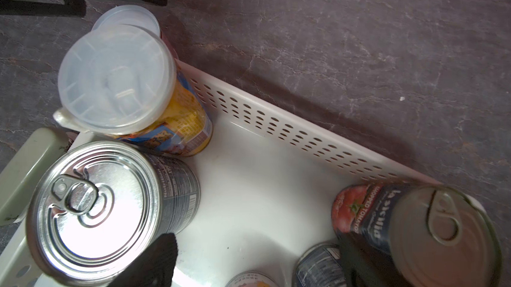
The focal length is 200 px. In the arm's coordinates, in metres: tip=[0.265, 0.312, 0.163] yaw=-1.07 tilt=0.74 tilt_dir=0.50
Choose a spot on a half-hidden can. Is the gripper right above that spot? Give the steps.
Half-hidden can: at (317, 278)
Spot straight below the gripper: (256, 213)
Gap right in the picture ≈ 0.052 m
Gap up in the picture ≈ -0.043 m
Picture right, in the arm's axes = (cos(yaw), sin(yaw)) = (cos(-1.07), sin(-1.07)) = (0.480, -0.877)
Picture up, in the arm's axes = (-sin(yaw), cos(yaw)) = (0.877, 0.480)
Move = gap right · picture right + gap up · picture up = 0.052 · (0.480, -0.877) + (-0.043) · (0.877, 0.480) = (-0.013, -0.066) m
Target = tip + move = (0.265, 0.312) + (-0.013, -0.066) = (0.252, 0.246) m
Length of the move = √((-0.013)² + (-0.066)²) = 0.067 m
Lined up (within 0.02 m)? 0.067 ≥ 0.02, so no
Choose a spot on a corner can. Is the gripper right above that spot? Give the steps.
Corner can: at (439, 250)
Spot straight below the gripper: (256, 213)
Gap right in the picture ≈ 0.123 m
Gap up in the picture ≈ -0.011 m
Picture right, in the arm's axes = (cos(yaw), sin(yaw)) = (cos(-1.07), sin(-1.07)) = (0.480, -0.877)
Picture up, in the arm's axes = (-sin(yaw), cos(yaw)) = (0.877, 0.480)
Move = gap right · picture right + gap up · picture up = 0.123 · (0.480, -0.877) + (-0.011) · (0.877, 0.480) = (0.049, -0.113) m
Target = tip + move = (0.265, 0.312) + (0.049, -0.113) = (0.314, 0.199) m
Length of the move = √(0.049² + (-0.113)²) = 0.123 m
Lined up (within 0.02 m)? 0.123 ≥ 0.02, so no
